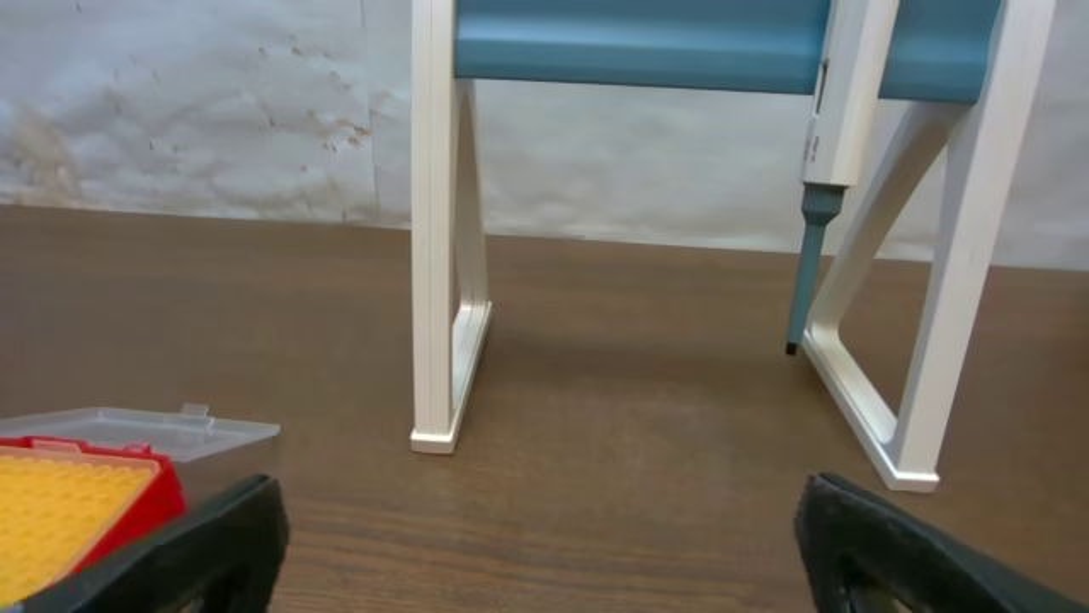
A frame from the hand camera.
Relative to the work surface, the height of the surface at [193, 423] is 0.0 cm.
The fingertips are 17.4 cm off the work surface.
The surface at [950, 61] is 22.6 cm above the work surface.
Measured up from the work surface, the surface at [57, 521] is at 5.9 cm.
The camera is 25.0 cm above the work surface.
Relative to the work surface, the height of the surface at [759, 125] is 13.4 cm.
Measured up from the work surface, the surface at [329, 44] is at 19.2 cm.
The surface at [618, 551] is 0.0 cm above the work surface.
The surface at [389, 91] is 14.9 cm above the work surface.
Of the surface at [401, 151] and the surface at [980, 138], the surface at [401, 151] is lower.
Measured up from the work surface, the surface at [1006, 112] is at 20.5 cm.
